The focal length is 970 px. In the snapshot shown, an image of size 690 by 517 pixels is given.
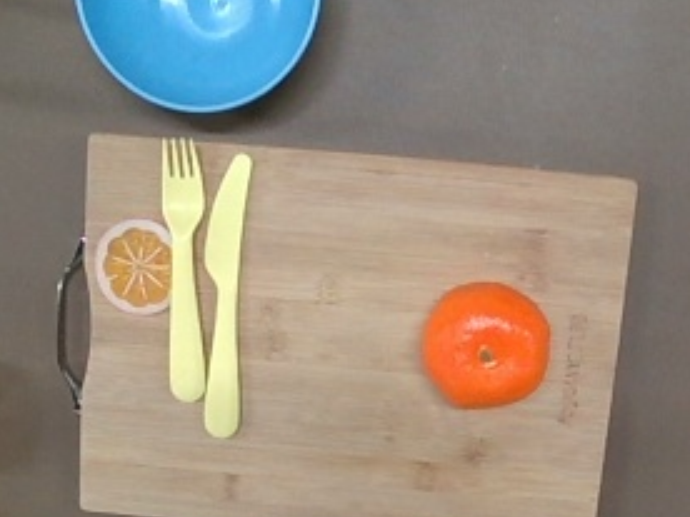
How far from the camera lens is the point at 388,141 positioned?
23.42 inches

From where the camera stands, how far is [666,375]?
0.59 metres

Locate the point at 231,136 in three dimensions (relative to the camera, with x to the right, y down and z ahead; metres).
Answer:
(-0.068, -0.073, 0.602)

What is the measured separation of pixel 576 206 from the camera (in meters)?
0.57

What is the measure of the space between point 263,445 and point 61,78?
255mm

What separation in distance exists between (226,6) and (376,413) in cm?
25.7

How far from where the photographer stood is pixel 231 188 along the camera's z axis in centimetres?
58.7

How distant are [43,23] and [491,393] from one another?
1.136ft

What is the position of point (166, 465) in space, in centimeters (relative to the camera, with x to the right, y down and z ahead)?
(-11.2, 13.1, 60.6)

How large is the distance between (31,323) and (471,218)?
0.930 ft

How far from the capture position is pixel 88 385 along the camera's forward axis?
606 mm

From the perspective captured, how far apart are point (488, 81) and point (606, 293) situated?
5.71 inches

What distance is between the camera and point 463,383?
53.3 centimetres

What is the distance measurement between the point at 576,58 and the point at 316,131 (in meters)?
0.16

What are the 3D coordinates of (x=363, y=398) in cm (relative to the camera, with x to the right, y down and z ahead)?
(1.2, 8.7, 59.2)

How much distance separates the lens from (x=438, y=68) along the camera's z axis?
59.0cm

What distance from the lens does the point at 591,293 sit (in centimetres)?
57.6

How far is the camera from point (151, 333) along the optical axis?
0.60 meters
